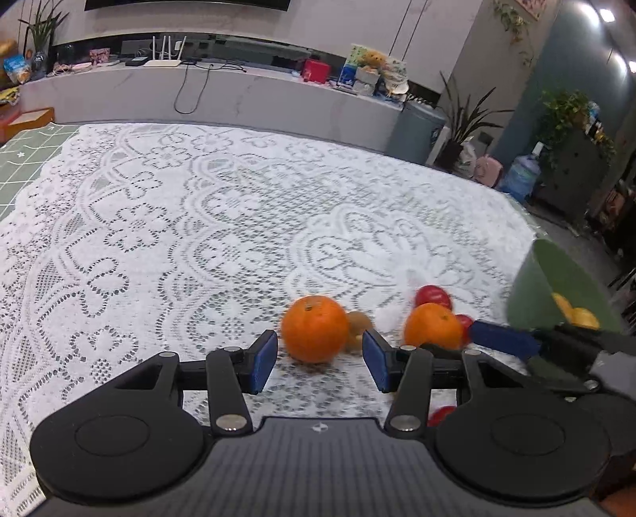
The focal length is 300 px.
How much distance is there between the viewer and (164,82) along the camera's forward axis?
3.847ft

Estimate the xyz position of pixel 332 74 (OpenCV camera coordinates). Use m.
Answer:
(0.087, -1.214, 1.602)

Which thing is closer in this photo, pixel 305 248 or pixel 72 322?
pixel 72 322

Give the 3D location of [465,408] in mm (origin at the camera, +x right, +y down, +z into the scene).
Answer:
(36, 35, 60)

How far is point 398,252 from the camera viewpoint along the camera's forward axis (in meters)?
0.310

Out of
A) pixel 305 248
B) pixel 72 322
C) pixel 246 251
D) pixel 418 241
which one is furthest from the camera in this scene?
pixel 418 241

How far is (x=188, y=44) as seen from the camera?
47.98 inches

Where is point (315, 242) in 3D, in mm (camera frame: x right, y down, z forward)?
(-4, -22, 286)

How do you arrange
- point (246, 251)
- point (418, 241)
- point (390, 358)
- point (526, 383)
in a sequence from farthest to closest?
point (418, 241) → point (246, 251) → point (390, 358) → point (526, 383)

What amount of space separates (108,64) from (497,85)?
2673mm

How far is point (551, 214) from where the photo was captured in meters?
2.373

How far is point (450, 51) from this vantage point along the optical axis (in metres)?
1.499

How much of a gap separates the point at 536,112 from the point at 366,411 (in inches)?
114.74

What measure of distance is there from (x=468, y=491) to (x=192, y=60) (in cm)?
186.4

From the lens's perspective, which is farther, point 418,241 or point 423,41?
point 423,41

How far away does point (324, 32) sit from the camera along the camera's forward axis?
1.356 metres

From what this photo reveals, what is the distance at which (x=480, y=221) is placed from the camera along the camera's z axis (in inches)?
18.05

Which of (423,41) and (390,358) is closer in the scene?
(390,358)

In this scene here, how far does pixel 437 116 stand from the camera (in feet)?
4.591

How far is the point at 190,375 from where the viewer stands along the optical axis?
9.0 cm

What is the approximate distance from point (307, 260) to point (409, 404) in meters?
0.205

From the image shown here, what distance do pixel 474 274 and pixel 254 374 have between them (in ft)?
1.043

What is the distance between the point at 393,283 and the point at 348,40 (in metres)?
1.796
